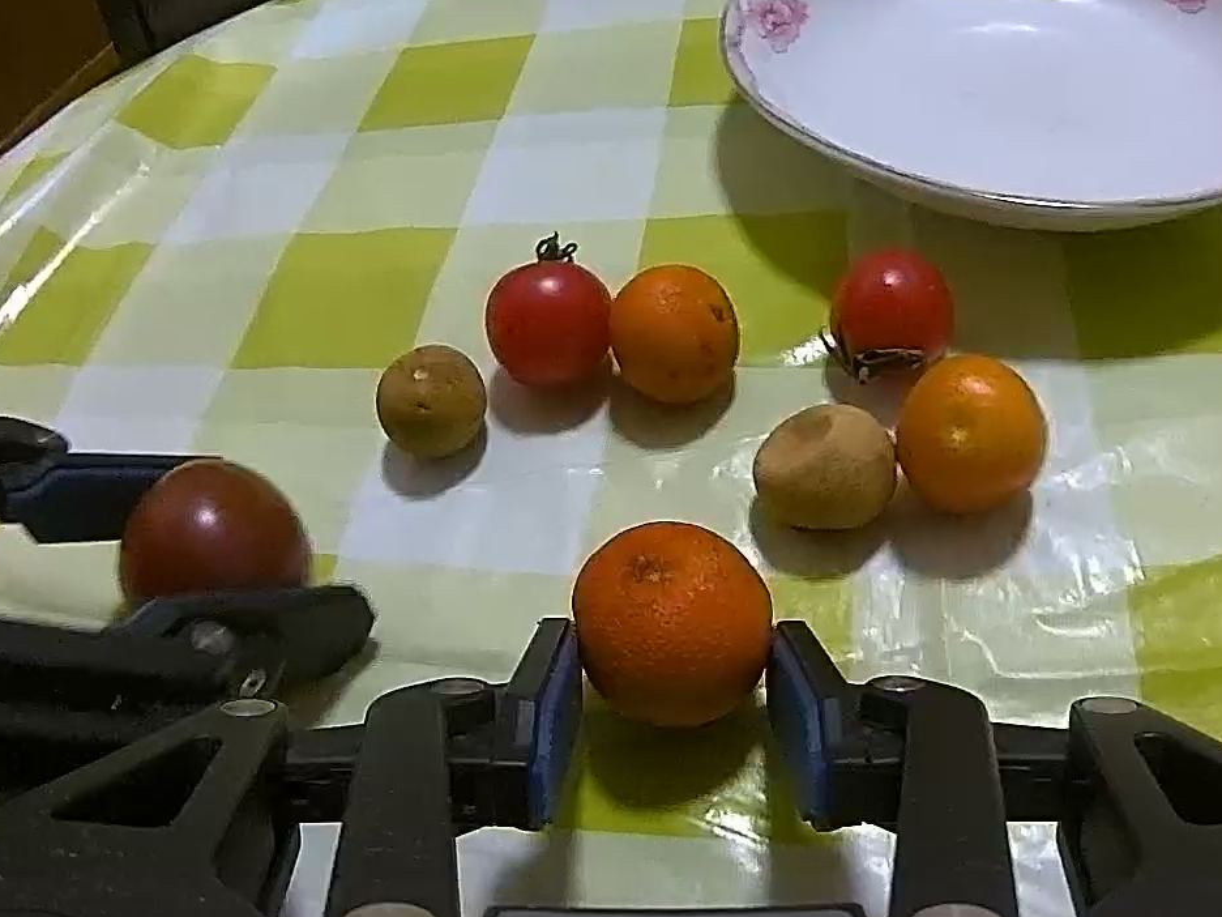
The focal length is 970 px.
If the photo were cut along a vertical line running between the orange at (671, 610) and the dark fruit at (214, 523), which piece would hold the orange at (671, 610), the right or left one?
right

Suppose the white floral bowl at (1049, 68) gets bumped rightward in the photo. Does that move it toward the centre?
no

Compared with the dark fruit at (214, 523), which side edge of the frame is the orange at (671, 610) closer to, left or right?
right

